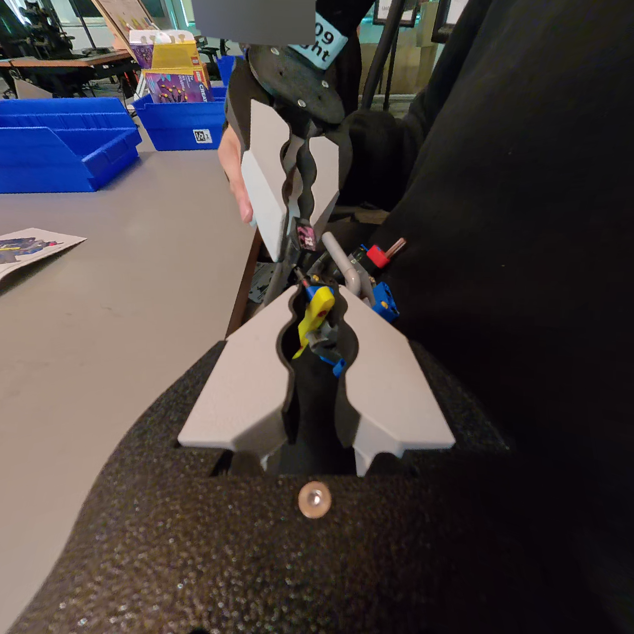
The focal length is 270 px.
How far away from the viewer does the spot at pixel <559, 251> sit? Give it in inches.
3.9 in, roughly.

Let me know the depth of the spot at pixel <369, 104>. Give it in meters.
I'd estimate 0.876 m.

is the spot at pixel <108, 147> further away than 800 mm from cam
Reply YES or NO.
NO

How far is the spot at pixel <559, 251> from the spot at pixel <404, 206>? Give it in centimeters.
Estimated: 11.6 cm.

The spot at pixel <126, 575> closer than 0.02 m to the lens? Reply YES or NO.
NO

